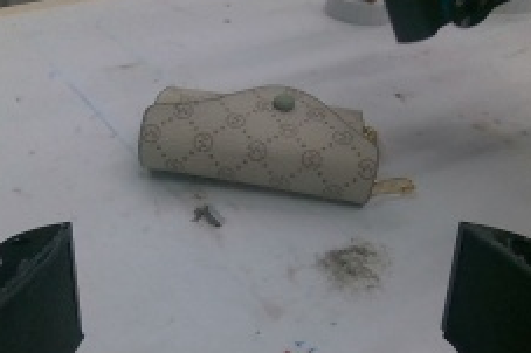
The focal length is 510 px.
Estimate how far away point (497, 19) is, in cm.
42.4
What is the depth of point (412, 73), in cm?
34.3
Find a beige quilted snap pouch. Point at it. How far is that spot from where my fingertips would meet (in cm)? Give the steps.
Where the fingertips would meet: at (261, 281), depth ≈ 11.4 cm
Beige quilted snap pouch: at (260, 136), depth ≈ 22.9 cm
Ahead = object depth - fingertip depth = 22.9 - 11.4 = 11.5 cm
Right of the fingertips ≈ 1.0 cm
Down from the fingertips ≈ -5.8 cm
Total distance = √(ahead² + right² + down²) = √(11.5² + 1.0² + (-5.8)²) = 12.9 cm
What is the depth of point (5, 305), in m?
0.073
